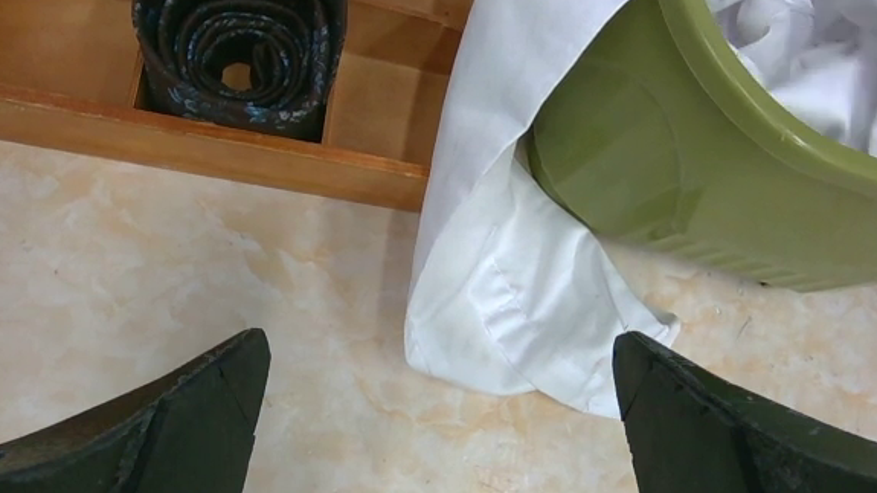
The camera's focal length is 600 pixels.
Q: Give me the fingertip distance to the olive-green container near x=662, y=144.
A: around 14.6cm
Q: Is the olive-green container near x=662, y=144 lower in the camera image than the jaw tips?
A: no
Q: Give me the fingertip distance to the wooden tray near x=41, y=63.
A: around 26.8cm
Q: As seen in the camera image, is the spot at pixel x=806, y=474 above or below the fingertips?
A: below
